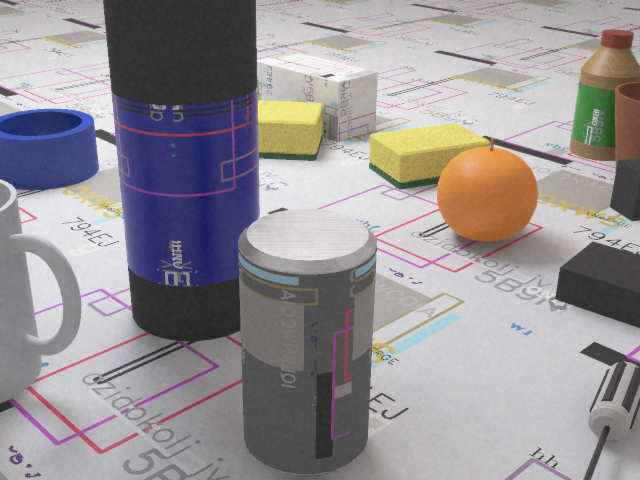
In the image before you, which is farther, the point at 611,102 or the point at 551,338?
the point at 611,102

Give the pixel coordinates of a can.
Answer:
(306, 339)

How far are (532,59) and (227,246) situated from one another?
883mm

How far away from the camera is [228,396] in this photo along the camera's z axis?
484 mm

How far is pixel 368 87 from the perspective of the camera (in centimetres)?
90.8

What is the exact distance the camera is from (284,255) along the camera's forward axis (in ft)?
1.232

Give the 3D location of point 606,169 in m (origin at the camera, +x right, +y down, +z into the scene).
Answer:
(0.285, -0.070, 0.836)

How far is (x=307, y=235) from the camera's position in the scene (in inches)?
15.55

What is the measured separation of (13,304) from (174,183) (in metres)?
0.112

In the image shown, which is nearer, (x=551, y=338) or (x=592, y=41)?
(x=551, y=338)

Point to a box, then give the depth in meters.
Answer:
[324, 87], 0.886 meters

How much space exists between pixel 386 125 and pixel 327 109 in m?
0.093

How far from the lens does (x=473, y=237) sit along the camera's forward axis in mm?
660

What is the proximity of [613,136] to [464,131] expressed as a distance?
0.156 meters

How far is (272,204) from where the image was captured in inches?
29.23

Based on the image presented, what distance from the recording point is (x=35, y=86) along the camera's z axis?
3.566ft

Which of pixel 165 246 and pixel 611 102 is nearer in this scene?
pixel 165 246

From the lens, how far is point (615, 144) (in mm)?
816

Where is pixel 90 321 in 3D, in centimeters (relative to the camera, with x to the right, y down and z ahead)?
(-15.2, 5.4, 55.7)
